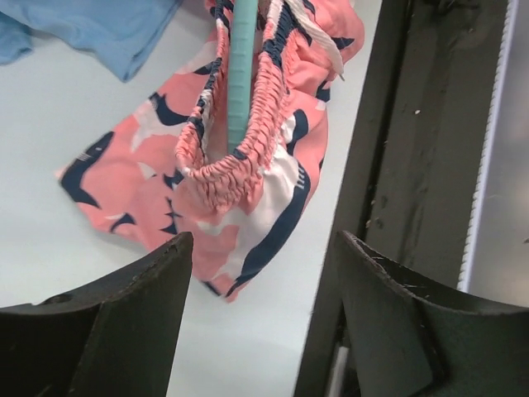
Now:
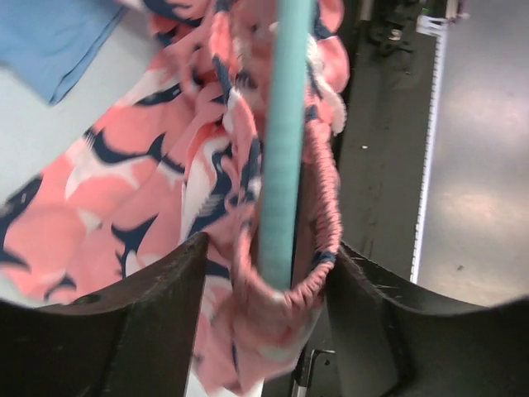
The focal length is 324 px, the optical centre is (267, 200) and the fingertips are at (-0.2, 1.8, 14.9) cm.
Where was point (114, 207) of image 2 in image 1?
[167, 161]
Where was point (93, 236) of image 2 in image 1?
[149, 183]
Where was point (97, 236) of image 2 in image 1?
[152, 183]
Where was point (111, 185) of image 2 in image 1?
[167, 143]
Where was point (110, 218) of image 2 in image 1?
[163, 170]
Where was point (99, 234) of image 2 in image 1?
[154, 181]
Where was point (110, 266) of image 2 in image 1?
[161, 209]
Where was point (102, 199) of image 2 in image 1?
[159, 154]
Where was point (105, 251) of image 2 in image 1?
[158, 195]
